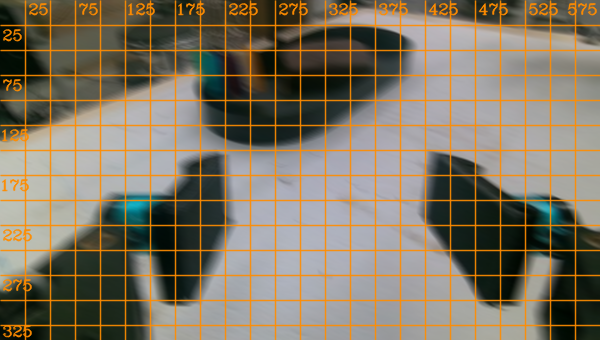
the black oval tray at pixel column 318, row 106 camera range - 27.7 cm
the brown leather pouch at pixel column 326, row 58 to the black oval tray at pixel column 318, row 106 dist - 11.6 cm
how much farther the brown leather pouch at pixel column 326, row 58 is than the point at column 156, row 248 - 29.1 cm
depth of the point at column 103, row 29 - 150.7 cm
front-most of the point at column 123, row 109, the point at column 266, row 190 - the point at column 266, row 190
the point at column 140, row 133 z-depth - 30.9 cm
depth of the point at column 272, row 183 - 24.2 cm
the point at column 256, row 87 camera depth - 32.8 cm
